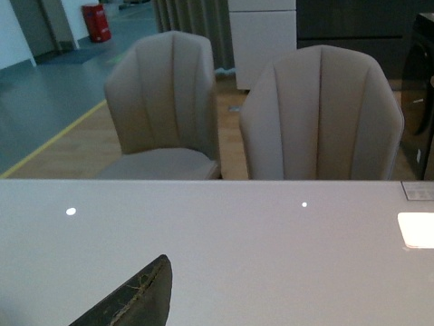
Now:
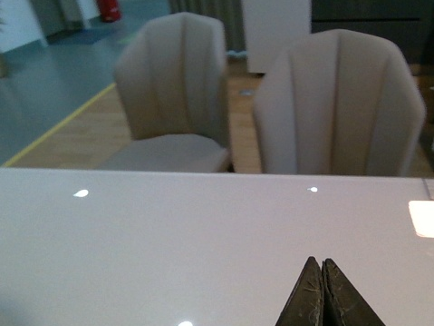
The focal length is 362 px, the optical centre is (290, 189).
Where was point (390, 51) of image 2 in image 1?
[370, 64]
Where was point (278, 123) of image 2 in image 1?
[265, 134]
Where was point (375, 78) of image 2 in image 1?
[356, 90]
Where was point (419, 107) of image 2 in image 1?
[397, 115]
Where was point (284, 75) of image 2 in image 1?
[269, 88]
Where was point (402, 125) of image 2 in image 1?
[383, 134]
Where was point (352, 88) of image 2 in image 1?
[335, 99]
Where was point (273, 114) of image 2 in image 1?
[259, 125]
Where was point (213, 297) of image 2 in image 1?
[203, 292]
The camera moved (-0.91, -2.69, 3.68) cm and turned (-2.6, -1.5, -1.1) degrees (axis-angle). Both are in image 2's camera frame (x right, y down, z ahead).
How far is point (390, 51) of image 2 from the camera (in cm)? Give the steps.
In image 1: (370, 64)
Lens distortion: small
Without the rotation = (370, 64) rotated by (2.6, 1.5, 1.1) degrees = (384, 46)
Parallax in x = 384 - 390 = -6 px, too small to triangulate
Depth ≈ 94.9 cm
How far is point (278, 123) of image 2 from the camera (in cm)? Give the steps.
In image 1: (265, 134)
Lens distortion: small
Without the rotation = (265, 134) rotated by (2.6, 1.5, 1.1) degrees = (276, 117)
Parallax in y = 117 - 123 = -6 px, too small to triangulate
Depth ≈ 97.3 cm
